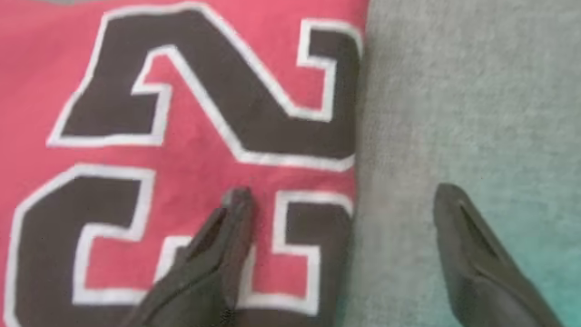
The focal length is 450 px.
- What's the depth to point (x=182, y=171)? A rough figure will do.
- 0.10 m
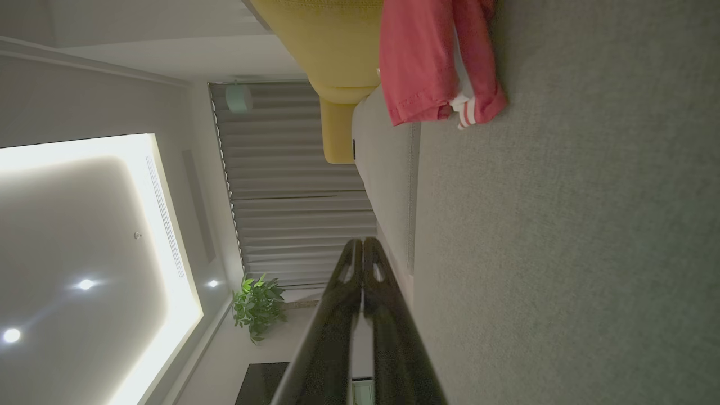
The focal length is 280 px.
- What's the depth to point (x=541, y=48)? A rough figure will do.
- 0.14 m
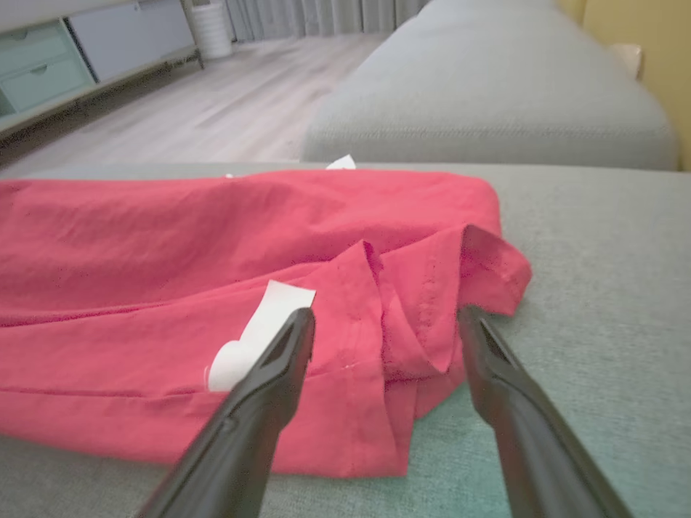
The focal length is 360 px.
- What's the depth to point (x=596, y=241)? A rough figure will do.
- 0.20 m
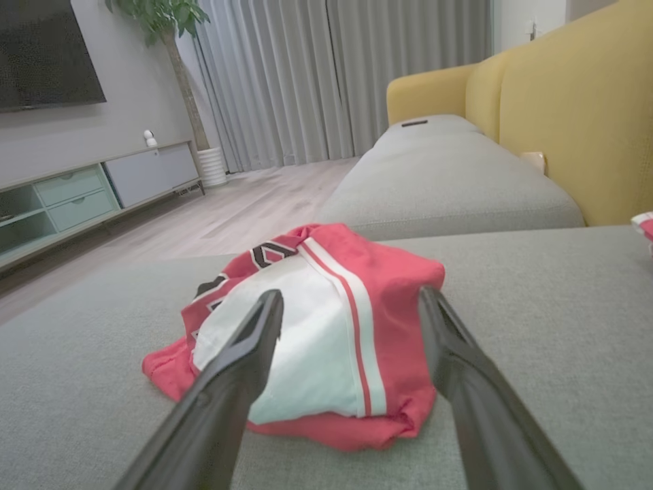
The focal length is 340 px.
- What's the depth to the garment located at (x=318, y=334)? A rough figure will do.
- 0.19 m
